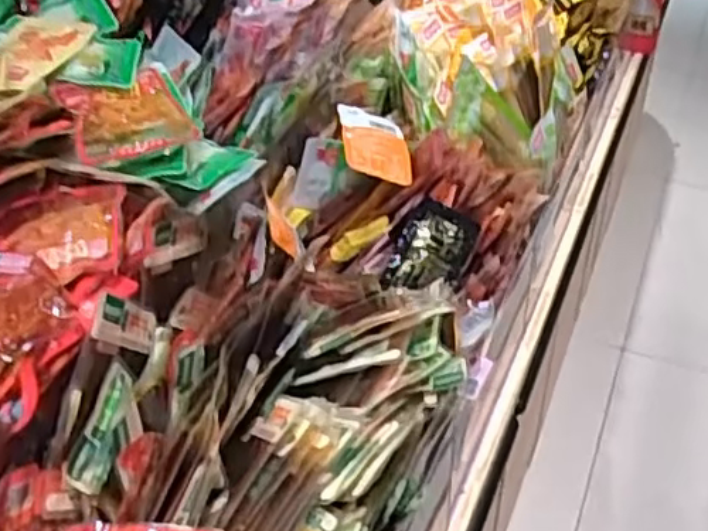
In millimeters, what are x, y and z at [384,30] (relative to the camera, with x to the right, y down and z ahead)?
(36, -278, 1004)

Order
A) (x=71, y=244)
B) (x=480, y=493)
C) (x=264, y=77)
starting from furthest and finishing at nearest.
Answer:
(x=480, y=493)
(x=264, y=77)
(x=71, y=244)

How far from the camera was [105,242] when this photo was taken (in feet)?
2.070

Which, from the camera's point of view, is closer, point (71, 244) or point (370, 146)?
point (71, 244)

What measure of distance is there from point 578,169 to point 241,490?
109.3cm

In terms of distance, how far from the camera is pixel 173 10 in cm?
88.7

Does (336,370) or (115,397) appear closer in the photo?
(115,397)

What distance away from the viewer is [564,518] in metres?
1.839

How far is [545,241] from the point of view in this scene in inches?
50.24

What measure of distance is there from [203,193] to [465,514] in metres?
0.432

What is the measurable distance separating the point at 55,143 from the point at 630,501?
158.3 centimetres

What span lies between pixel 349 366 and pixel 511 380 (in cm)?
44.1

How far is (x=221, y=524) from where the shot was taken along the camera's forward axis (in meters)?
0.567

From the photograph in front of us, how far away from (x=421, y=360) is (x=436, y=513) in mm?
253

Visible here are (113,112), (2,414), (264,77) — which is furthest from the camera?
(264,77)

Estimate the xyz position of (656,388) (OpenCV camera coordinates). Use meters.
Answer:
(0.753, 0.308, 2.079)

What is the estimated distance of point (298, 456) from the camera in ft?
1.921

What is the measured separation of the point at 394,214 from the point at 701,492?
1418mm

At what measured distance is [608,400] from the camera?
2.028 m

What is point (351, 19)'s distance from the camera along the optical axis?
930mm

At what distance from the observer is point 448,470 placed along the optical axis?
0.874 meters

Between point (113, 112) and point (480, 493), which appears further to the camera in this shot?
point (480, 493)

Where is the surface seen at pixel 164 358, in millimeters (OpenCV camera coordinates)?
(-135, 67, 630)
